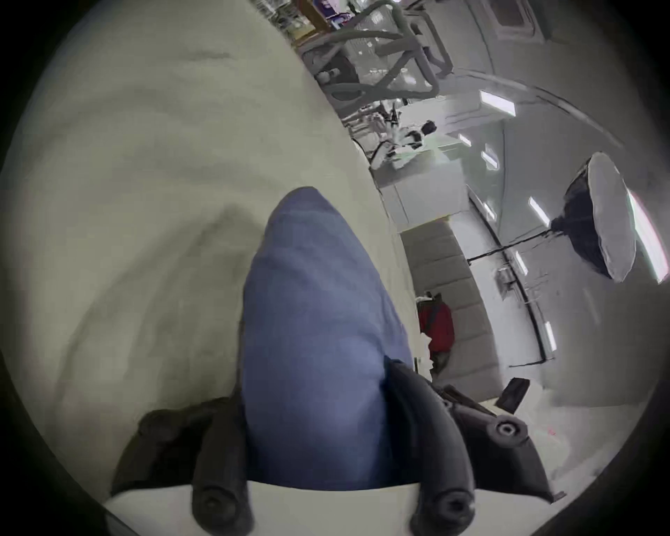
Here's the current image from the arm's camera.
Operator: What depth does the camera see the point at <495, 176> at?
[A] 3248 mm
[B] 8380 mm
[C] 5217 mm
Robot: [C]
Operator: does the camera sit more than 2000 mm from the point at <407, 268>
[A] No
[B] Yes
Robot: [A]
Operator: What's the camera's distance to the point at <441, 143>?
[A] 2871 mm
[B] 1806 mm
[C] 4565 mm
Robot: [A]
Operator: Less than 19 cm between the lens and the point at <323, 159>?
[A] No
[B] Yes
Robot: [A]
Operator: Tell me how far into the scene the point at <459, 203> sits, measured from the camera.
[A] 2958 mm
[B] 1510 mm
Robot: [A]
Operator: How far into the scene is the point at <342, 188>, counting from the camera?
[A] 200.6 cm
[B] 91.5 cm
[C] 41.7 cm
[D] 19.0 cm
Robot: [C]
